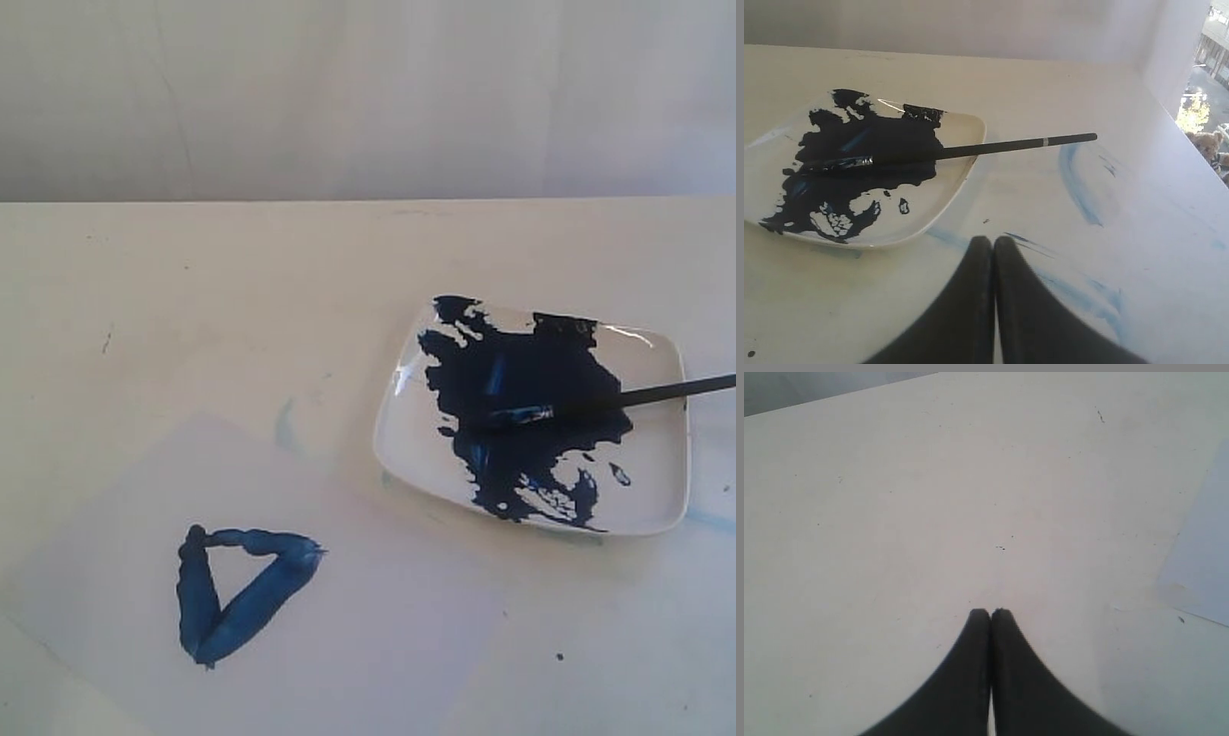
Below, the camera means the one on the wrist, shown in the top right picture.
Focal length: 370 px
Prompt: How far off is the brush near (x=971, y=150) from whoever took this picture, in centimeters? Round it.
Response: 41 cm.

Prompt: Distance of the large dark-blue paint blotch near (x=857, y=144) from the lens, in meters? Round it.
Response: 0.44 m.

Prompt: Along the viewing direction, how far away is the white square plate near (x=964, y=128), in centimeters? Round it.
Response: 47 cm.

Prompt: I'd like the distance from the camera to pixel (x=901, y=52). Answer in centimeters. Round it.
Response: 78 cm.

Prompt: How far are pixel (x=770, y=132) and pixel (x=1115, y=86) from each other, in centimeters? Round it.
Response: 51 cm.

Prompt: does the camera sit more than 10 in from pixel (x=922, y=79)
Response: Yes.

